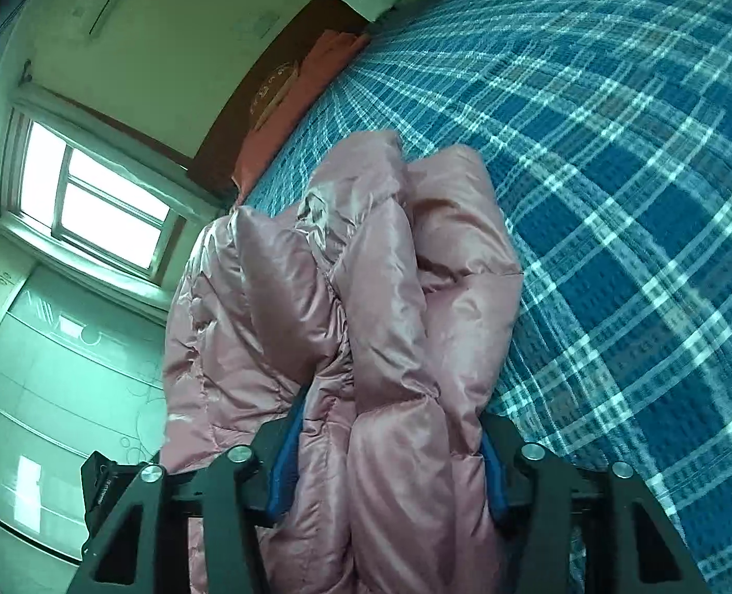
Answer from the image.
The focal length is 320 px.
Question: Estimate how far from the lens point (569, 414) is.
a: 0.148 meters
b: 0.268 meters
c: 0.082 meters
Answer: c

Question: What's the depth of point (151, 247) in this frame?
a: 2.025 meters
b: 1.265 meters
Answer: a

Question: For this image, determine the depth of point (621, 101).
a: 0.183 meters
b: 0.345 meters
c: 0.097 meters
d: 0.650 meters
Answer: c

